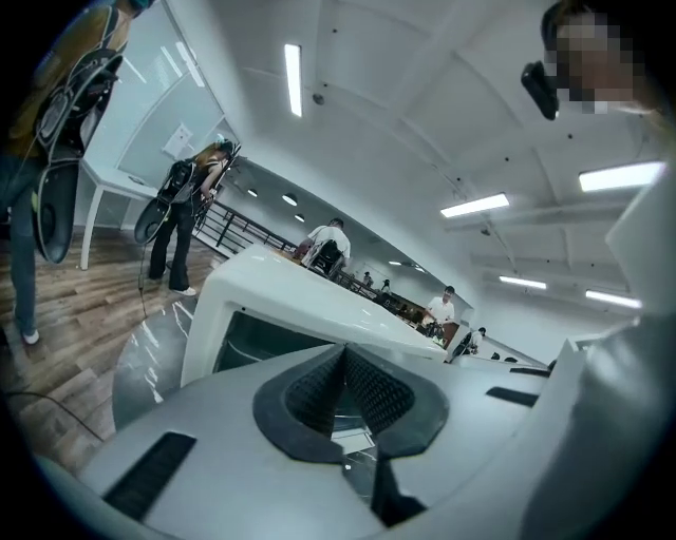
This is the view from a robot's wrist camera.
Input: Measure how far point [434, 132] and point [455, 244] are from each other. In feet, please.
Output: 10.0ft
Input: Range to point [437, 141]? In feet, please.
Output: 6.7ft
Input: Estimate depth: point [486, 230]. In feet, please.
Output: 7.3ft
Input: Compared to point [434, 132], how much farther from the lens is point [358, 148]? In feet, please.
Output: 3.4ft
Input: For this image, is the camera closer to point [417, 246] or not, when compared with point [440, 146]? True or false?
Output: false
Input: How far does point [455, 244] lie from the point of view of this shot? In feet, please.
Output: 12.9ft
